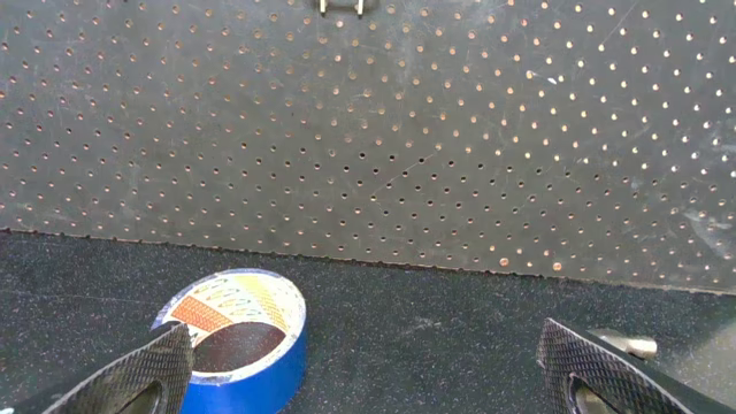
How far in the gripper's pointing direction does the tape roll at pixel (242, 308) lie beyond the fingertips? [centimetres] 13.7 cm
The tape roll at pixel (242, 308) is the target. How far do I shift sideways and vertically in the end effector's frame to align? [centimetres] 9.5 cm to the left, 12.3 cm down
